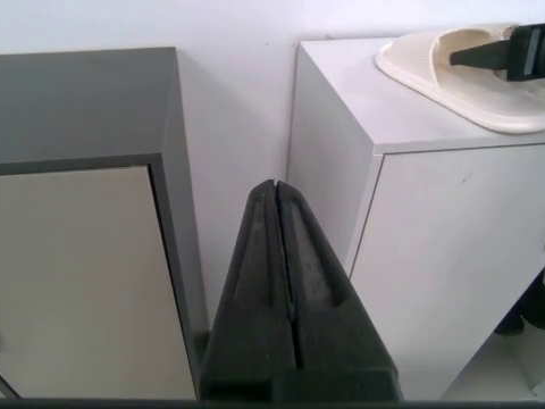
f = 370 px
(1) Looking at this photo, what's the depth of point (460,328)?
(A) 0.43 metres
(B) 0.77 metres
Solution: A
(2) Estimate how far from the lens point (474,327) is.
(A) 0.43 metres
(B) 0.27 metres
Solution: A
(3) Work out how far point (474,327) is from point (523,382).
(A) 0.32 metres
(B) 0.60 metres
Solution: A
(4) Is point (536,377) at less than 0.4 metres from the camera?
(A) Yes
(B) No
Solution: B
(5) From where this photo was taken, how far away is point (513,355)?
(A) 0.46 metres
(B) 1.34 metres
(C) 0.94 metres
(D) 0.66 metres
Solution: D
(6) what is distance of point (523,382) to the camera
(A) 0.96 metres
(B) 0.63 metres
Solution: B
